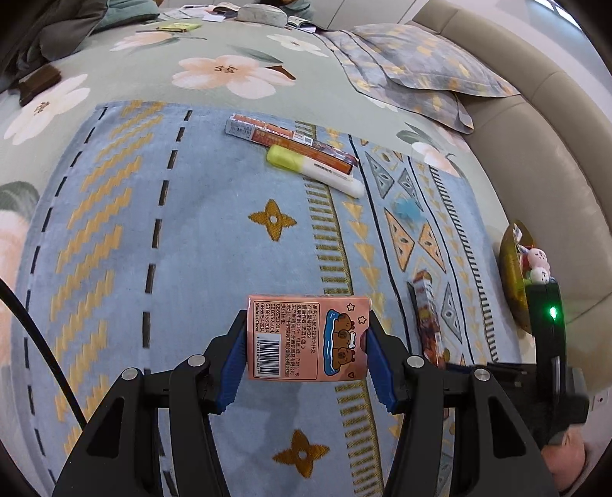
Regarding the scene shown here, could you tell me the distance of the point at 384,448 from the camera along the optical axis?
0.148 meters

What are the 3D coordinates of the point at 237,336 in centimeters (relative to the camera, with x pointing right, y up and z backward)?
(-2.8, -3.5, -8.8)

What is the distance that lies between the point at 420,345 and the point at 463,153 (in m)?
0.644

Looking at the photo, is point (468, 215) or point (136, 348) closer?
point (136, 348)

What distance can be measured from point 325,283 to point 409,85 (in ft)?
1.983

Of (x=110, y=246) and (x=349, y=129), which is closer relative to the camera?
(x=110, y=246)

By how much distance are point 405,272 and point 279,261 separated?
0.476 ft

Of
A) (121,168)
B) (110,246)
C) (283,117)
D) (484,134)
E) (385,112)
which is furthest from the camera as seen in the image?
(484,134)

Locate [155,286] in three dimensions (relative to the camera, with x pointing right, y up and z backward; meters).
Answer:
(-0.108, -0.027, -0.146)

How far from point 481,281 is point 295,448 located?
368mm

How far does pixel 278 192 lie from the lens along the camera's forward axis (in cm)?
22.6

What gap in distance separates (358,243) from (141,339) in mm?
211

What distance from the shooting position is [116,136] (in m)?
0.177

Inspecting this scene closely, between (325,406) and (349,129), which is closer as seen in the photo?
(325,406)

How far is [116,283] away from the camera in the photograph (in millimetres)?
133

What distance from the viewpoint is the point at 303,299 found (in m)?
0.100

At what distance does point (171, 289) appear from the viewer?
15.0 cm

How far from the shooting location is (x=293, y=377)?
9.2 cm

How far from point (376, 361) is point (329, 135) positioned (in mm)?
302

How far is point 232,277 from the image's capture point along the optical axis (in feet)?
0.568

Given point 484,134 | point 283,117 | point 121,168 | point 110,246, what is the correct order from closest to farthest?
point 110,246
point 121,168
point 283,117
point 484,134

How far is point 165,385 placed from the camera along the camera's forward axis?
61mm

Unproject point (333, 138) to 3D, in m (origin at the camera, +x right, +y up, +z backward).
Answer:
(0.038, 0.154, -0.307)
